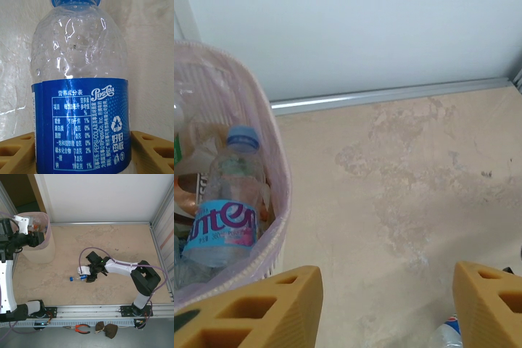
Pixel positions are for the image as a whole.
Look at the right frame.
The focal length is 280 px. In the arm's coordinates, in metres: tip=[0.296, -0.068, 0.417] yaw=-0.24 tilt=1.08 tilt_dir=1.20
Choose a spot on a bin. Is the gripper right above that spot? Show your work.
Bin: at (277, 167)
Where the gripper would land: (318, 347)
Offset right in the picture ≈ -0.065 m
Offset up in the picture ≈ 0.114 m
Picture right, in the arm's axes = (cos(yaw), sin(yaw)) = (cos(-0.24), sin(-0.24)) = (0.971, -0.238)
Picture up, in the arm's axes = (-sin(yaw), cos(yaw)) = (0.238, 0.971)
Move = offset right × picture right + offset up × picture up = -0.065 × (0.971, -0.238) + 0.114 × (0.238, 0.971) = (-0.036, 0.126) m
Target = tip + move = (0.296, -0.068) + (-0.036, 0.126) = (0.260, 0.058) m
Length of the move = √((-0.036)² + 0.126²) = 0.131 m
Lined up (within 0.02 m)? 0.131 ≥ 0.02, so no
